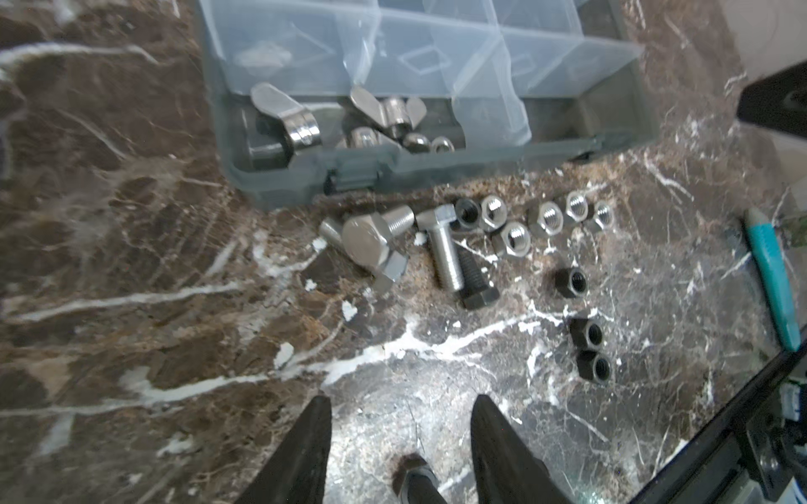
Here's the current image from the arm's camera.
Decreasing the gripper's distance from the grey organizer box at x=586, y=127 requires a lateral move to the right.
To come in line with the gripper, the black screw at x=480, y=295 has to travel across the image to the left.
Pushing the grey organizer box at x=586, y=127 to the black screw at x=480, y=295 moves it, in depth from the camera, closer
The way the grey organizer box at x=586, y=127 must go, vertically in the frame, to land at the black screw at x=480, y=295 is down.
